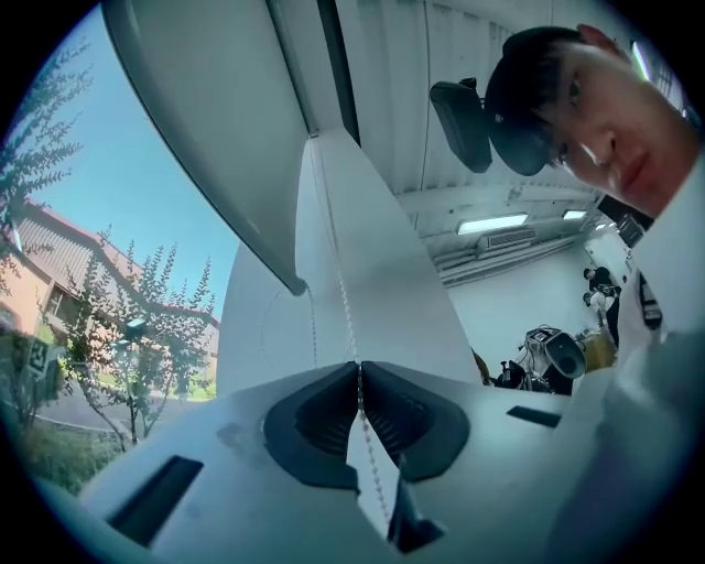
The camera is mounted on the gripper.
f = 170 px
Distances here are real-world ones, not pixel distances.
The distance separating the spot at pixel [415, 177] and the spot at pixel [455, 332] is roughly 162 centimetres.
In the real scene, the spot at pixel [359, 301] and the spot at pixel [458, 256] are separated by 269 centimetres, point to point.
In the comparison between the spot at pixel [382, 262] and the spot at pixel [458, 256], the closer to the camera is the spot at pixel [382, 262].
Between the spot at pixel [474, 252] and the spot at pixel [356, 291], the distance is 288 centimetres.
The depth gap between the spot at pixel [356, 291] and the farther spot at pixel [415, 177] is 111 centimetres.
